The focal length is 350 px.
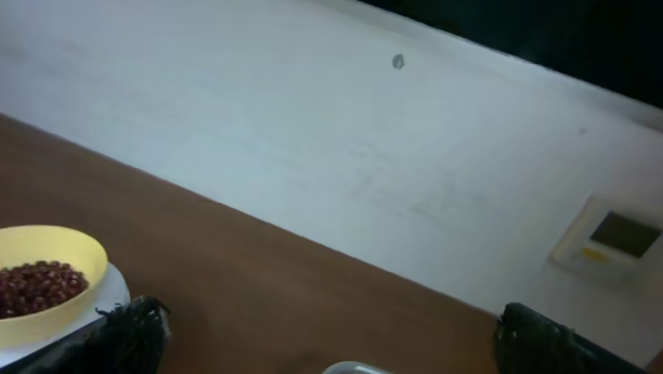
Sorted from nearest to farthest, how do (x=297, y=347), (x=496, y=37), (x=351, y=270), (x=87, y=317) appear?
(x=87, y=317) → (x=297, y=347) → (x=496, y=37) → (x=351, y=270)

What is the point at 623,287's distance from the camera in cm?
55.4

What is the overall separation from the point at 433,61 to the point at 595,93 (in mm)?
221

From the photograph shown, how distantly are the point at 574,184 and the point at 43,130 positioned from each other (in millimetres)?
938

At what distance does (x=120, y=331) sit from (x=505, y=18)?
0.538 metres

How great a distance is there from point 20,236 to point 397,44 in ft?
1.627

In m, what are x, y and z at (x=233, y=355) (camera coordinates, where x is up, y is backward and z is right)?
(-0.186, -0.387, -0.108)

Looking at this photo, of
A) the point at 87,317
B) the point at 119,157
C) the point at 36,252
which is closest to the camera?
the point at 87,317

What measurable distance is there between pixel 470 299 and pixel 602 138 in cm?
32.9

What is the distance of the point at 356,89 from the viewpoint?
0.535 metres

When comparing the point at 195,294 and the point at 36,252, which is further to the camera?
the point at 195,294

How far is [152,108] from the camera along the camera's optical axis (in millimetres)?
615

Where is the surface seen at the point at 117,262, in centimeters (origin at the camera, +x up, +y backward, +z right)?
(-9.7, -44.8, -27.4)

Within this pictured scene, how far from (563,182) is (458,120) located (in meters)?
0.184

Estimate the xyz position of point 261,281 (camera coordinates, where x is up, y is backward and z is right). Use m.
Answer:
(-0.136, -0.506, -0.101)

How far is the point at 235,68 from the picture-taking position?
0.561m

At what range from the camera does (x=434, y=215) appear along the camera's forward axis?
57.9 cm

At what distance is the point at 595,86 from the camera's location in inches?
18.46

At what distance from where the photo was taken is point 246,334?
1.364ft

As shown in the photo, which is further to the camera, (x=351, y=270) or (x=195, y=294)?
(x=351, y=270)

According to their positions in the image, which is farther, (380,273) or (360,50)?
(380,273)

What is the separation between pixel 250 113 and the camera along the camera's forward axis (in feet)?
1.908

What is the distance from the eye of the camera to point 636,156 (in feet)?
1.606
